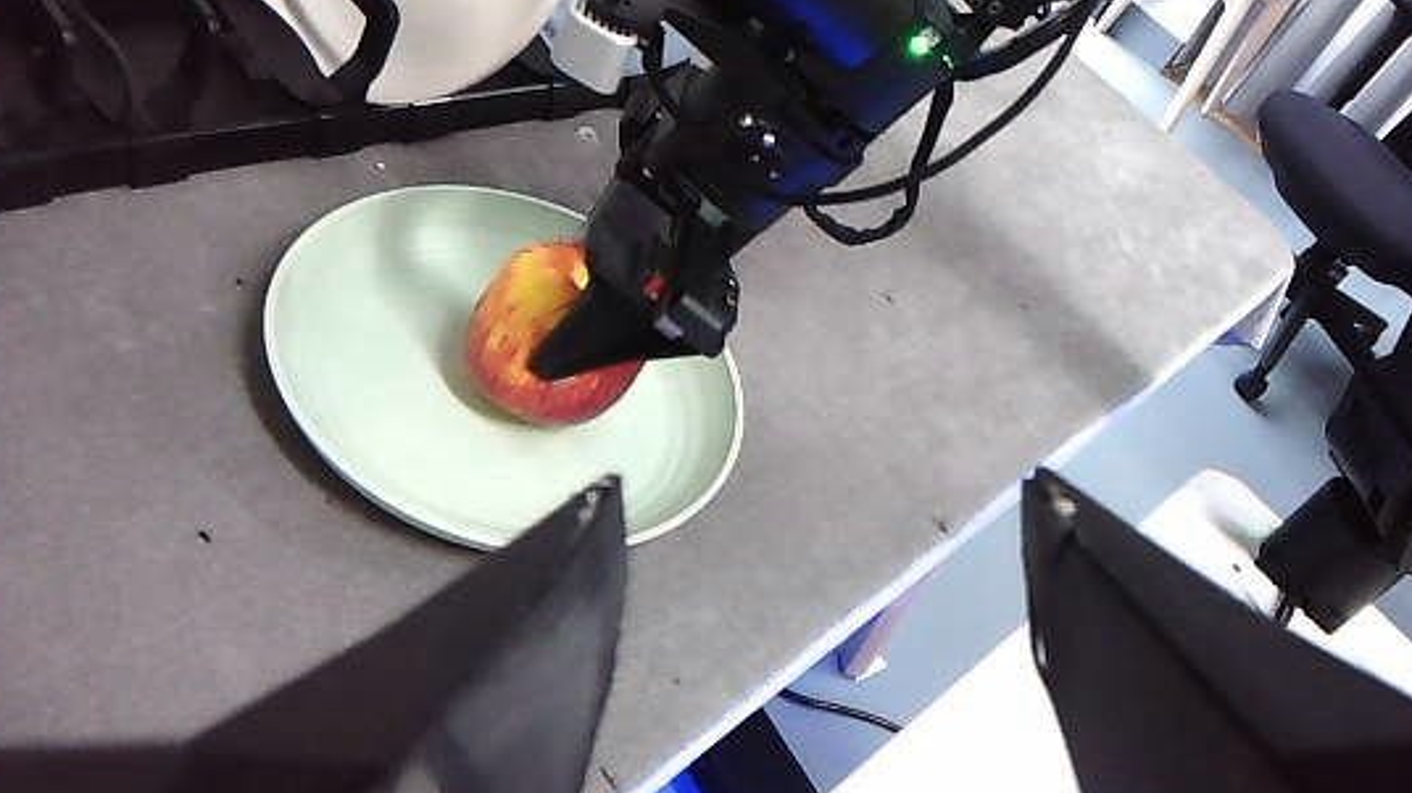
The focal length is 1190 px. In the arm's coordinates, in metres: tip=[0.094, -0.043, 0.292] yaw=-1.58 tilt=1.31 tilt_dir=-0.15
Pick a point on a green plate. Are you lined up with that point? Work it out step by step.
Green plate: at (380, 280)
Going straight down, the gripper lands: below the picture
Gap right in the picture ≈ -0.072 m
Gap up in the picture ≈ 0.317 m
Picture right, in the arm's axes = (cos(yaw), sin(yaw)) = (cos(-1.58), sin(-1.58)) = (-0.009, -1.000)
Picture up, in the arm's axes = (-sin(yaw), cos(yaw)) = (1.000, -0.009)
Move = gap right × picture right + gap up × picture up = -0.072 × (-0.009, -1.000) + 0.317 × (1.000, -0.009) = (0.318, 0.069) m
Goal = tip + move = (0.094, -0.043) + (0.318, 0.069) = (0.412, 0.026) m
Length of the move = √(0.318² + 0.069²) = 0.325 m
Lined up (within 0.02 m)? 0.325 ≥ 0.02, so no
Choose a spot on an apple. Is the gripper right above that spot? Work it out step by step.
Apple: at (528, 296)
Going straight down, the gripper lands: below the picture
Gap right in the picture ≈ -0.017 m
Gap up in the picture ≈ 0.267 m
Picture right, in the arm's axes = (cos(yaw), sin(yaw)) = (cos(-1.58), sin(-1.58)) = (-0.009, -1.000)
Picture up, in the arm's axes = (-sin(yaw), cos(yaw)) = (1.000, -0.009)
Move = gap right × picture right + gap up × picture up = -0.017 × (-0.009, -1.000) + 0.267 × (1.000, -0.009) = (0.267, 0.015) m
Goal = tip + move = (0.094, -0.043) + (0.267, 0.015) = (0.361, -0.028) m
Length of the move = √(0.267² + 0.015²) = 0.267 m
Lined up (within 0.02 m)? 0.267 ≥ 0.02, so no
